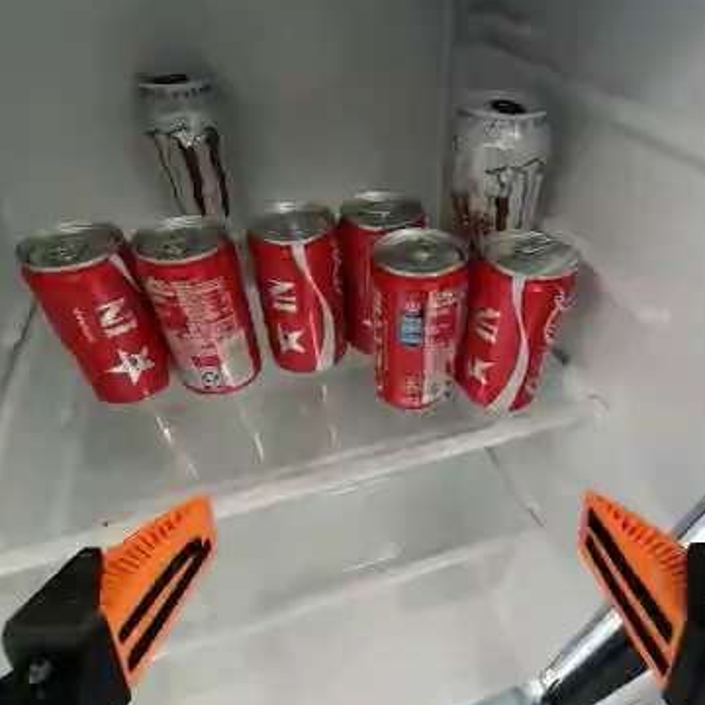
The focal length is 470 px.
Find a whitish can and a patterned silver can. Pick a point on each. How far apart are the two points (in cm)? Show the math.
Whitish can: at (502, 173), depth ≈ 28.2 cm
Patterned silver can: at (185, 140), depth ≈ 31.3 cm
Difference across the image ≈ 21.0 cm
Depth difference = 31.3 - 28.2 = 3.1 cm
Straight-line distance = sqrt(difference across the image^2 + depth difference^2) = sqrt(21.0^2 + 3.1^2) = 21.2 cm
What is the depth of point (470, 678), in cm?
54.9
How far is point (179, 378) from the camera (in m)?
0.318
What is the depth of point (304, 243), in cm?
27.1
